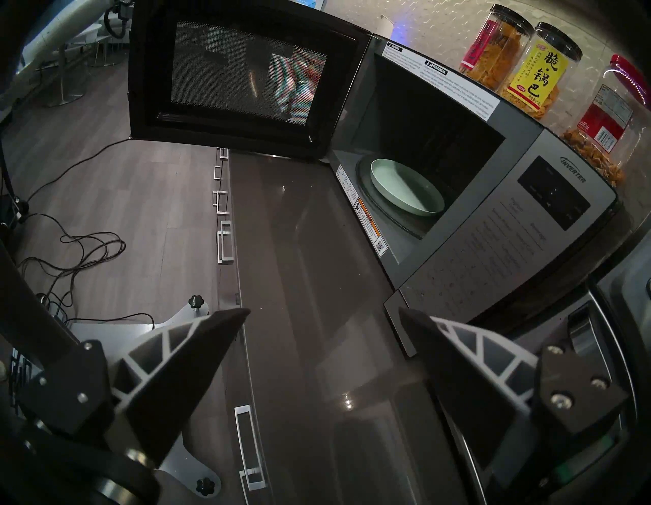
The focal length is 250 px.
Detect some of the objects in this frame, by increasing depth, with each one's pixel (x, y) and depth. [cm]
microwave oven: [464, 201], 28.7 cm
plastic snack jar: [503, 37], 35.0 cm
light green plate: [405, 188], 54.2 cm

